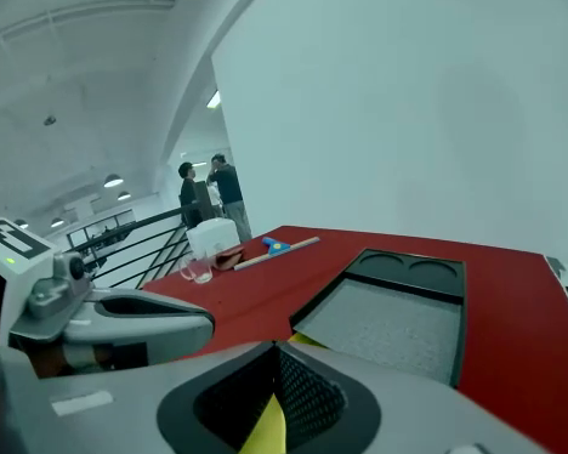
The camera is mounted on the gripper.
- Which one is less deep in the scene, the surface at x=367, y=234 or the surface at x=424, y=187?
= surface at x=424, y=187
- Give the depth of the surface at x=375, y=98 relative to the camera. In cm, please.
= 52.3
- Tell me which of the surface at x=200, y=244 and the surface at x=340, y=157 is more distant from the lens.
= surface at x=200, y=244
- Distance from camera: which is greater, the surface at x=355, y=344 or the surface at x=425, y=231?
= surface at x=425, y=231
- how far away is the surface at x=200, y=244 from the surface at x=355, y=344
In cm, please.
= 101.7
- I'd like to know the distance between the surface at x=367, y=234 and the surface at x=425, y=231. In cm, please.
= 20.2
